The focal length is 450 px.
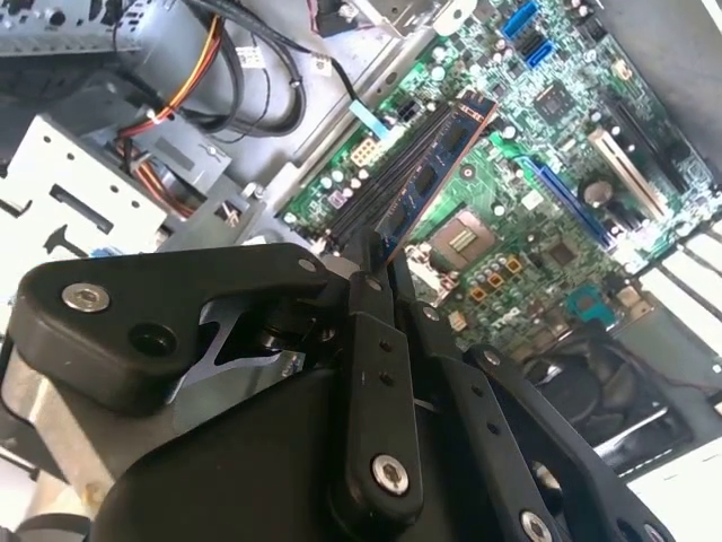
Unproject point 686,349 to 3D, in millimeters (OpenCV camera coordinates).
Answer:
(216, 53, 293)

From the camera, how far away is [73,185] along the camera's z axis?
7.48 inches

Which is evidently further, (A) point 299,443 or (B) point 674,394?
(B) point 674,394

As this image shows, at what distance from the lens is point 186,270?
3.40 inches

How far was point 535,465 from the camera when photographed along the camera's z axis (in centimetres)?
9.3

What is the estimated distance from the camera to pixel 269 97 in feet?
0.99

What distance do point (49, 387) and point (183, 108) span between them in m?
0.28

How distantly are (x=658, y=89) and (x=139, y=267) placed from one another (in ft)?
1.11

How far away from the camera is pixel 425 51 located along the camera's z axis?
29.3 cm

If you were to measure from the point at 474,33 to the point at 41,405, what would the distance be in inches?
12.05

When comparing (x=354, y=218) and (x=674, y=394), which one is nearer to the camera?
(x=674, y=394)

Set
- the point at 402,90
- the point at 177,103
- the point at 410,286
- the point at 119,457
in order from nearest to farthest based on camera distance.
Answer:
the point at 119,457 → the point at 410,286 → the point at 177,103 → the point at 402,90

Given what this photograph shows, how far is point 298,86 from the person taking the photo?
307 mm

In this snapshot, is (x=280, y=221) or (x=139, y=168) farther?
(x=280, y=221)

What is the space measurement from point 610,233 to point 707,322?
0.290 feet

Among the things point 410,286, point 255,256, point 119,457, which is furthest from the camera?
point 410,286

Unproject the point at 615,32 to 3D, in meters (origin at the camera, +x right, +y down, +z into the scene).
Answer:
(0.159, -0.148, 0.275)

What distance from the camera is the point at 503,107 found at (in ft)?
1.01

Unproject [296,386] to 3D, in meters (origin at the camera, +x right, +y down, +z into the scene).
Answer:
(-0.011, 0.021, 0.080)

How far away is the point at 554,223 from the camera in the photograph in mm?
346

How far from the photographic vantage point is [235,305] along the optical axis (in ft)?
0.30

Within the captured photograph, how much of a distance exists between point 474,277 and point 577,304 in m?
0.09

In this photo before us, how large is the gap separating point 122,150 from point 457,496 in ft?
0.97
